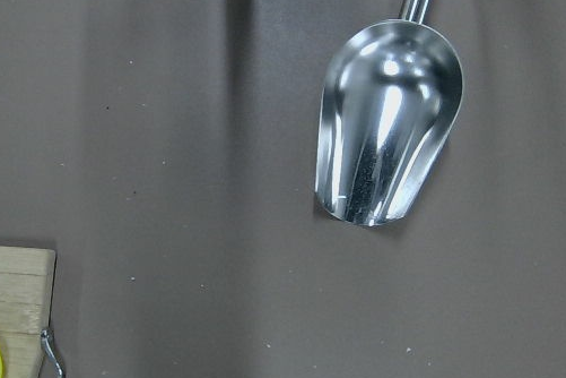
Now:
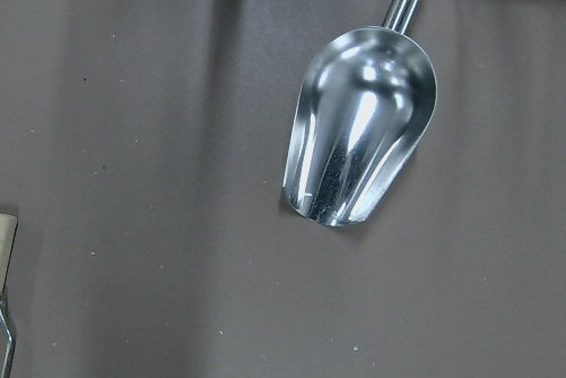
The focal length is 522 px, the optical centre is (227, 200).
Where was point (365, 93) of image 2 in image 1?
[389, 88]
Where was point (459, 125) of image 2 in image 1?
[490, 108]
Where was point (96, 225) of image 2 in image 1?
[133, 250]
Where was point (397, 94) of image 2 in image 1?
[421, 85]
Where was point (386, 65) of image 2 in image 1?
[408, 56]
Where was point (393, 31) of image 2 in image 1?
[411, 22]
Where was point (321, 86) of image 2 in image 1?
[343, 86]
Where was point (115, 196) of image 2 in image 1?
[149, 219]
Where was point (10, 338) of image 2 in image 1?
[60, 372]
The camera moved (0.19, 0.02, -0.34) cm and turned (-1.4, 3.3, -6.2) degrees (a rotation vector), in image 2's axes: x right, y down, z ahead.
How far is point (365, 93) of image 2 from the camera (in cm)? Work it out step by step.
Same point in image 1: (389, 88)
Lens distortion: small
With the camera's turn undone = (389, 88) rotated by (1.4, -3.3, 6.2) degrees = (369, 93)
Disparity in x = 369 - 365 = 4 px, too small to triangulate
Estimated depth ~ 39.3 cm
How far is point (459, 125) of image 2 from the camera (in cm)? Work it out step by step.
Same point in image 1: (490, 108)
Lens distortion: small
With the camera's turn undone = (490, 108) rotated by (1.4, -3.3, 6.2) degrees = (463, 124)
Disparity in x = 463 - 459 = 4 px, too small to triangulate
Estimated depth ~ 41.9 cm
